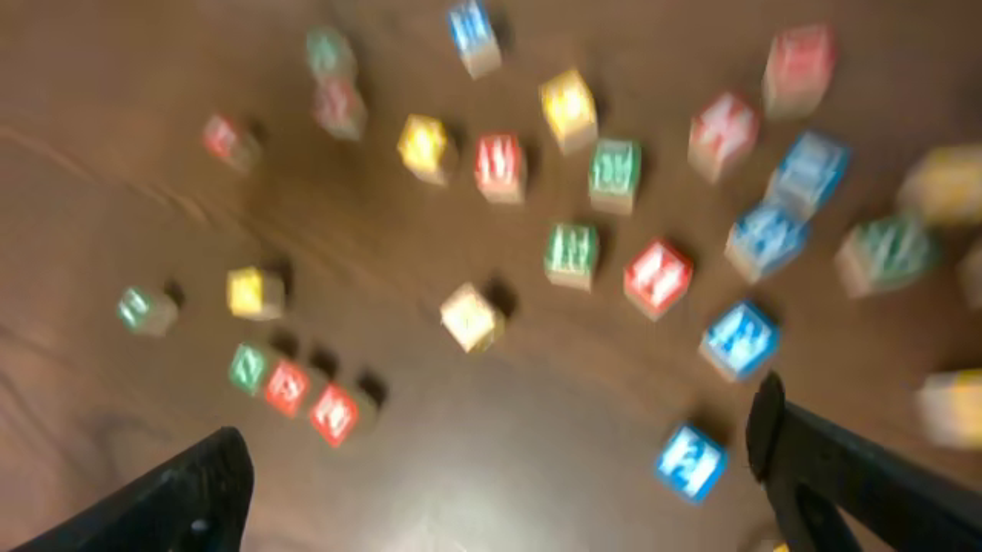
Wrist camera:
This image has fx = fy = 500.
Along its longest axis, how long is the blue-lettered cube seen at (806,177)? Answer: 4.7 cm.
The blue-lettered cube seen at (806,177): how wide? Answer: 3.3 cm.
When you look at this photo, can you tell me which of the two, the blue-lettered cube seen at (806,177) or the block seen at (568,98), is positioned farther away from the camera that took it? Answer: The block.
